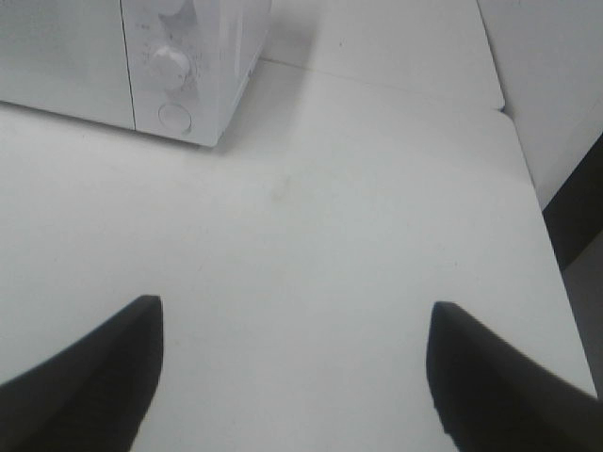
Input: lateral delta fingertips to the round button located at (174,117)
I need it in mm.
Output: left: 128 mm
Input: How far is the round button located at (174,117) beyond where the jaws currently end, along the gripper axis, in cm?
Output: 41.0 cm
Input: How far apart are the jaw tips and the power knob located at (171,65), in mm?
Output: 385 mm
